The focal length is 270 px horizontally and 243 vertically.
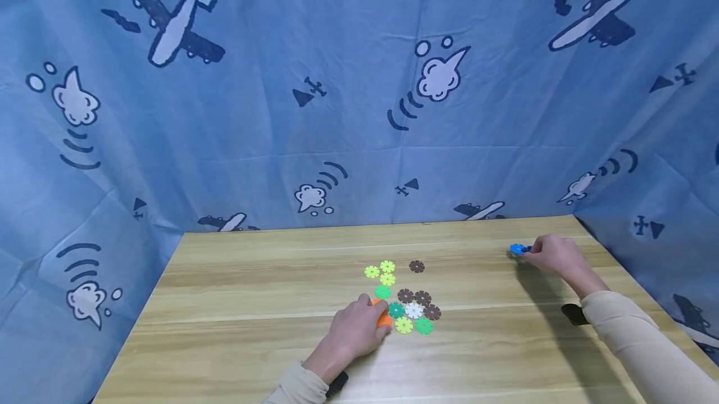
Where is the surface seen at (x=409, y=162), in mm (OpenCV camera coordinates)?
(129, -91, 569)

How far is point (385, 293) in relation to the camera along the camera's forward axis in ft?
1.791

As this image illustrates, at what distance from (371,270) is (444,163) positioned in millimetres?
301

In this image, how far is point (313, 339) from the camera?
0.483m

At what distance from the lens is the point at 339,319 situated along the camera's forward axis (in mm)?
424

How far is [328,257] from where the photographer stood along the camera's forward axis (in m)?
0.623

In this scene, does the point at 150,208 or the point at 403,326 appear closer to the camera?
the point at 403,326

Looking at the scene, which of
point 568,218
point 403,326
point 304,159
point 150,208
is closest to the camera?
point 403,326

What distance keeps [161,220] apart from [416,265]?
62.4 cm

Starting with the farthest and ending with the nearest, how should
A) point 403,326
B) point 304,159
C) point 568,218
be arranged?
point 568,218, point 304,159, point 403,326

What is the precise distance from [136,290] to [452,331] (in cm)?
63.4

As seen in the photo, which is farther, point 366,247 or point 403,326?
point 366,247

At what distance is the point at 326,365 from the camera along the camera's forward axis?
1.175 feet

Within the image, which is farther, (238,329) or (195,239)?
(195,239)

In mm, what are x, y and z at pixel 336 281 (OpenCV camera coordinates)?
(-27, 189, 570)

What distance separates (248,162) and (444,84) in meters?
0.407

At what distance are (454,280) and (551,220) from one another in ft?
1.121

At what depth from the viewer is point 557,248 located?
473 mm

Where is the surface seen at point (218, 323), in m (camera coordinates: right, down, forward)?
(-0.246, 0.256, 0.506)

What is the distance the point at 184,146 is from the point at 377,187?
402 millimetres

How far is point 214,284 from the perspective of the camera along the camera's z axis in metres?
0.572

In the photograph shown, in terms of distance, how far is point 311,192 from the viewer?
0.612 metres

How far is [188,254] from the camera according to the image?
2.094ft
